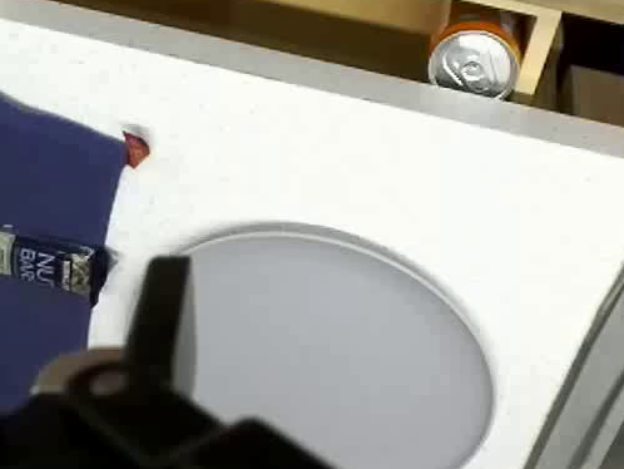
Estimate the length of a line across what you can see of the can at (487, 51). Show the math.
Physical size ≈ 5.4 cm
Opposite edges: (432, 39), (520, 59)
Size in pixels = sqrt((520 - 432)^2 + (59 - 39)^2) = 90 px
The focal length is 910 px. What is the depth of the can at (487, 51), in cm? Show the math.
Depth = focal length * physical size / size in pixels = 910 * 5.4 / 90 = 54.6 cm
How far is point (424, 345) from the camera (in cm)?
61.0
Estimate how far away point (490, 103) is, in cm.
54.7
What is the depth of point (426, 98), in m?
0.541
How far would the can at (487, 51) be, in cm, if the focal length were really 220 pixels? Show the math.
Depth = focal length * physical size / size in pixels = 220 * 5.4 / 90 = 13.2 cm
